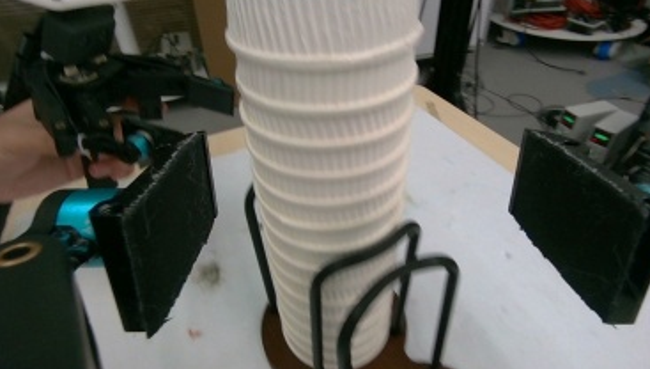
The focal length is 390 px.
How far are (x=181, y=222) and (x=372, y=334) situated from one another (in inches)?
7.45

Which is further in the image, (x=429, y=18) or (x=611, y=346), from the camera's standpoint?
(x=429, y=18)

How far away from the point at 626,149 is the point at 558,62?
1380 mm

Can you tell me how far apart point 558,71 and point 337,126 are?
2.745 metres

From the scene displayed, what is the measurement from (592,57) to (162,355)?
3.119 m

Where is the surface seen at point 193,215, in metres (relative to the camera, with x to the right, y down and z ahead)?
(-0.032, 0.007, 0.094)

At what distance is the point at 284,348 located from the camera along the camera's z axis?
0.895 feet

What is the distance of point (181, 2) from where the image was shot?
2.086 m

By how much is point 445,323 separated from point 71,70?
0.287 meters

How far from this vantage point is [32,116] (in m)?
0.270

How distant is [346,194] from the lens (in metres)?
0.164

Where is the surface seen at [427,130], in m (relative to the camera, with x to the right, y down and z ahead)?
(0.137, -0.072, 0.510)

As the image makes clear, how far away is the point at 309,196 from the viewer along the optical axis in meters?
0.165

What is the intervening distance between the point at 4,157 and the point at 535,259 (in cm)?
42.4

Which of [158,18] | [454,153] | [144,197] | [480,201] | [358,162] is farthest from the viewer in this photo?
[158,18]

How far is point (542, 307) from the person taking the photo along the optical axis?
301mm

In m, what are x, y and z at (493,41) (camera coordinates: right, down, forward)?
(1.252, -1.061, 2.796)

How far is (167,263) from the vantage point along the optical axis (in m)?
0.081

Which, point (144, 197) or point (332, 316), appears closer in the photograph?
point (144, 197)

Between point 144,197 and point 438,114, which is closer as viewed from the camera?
point 144,197

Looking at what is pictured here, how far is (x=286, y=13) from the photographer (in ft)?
0.399

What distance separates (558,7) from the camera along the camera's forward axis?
104.77 inches

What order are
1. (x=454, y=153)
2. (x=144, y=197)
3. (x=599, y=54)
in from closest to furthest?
(x=144, y=197), (x=454, y=153), (x=599, y=54)
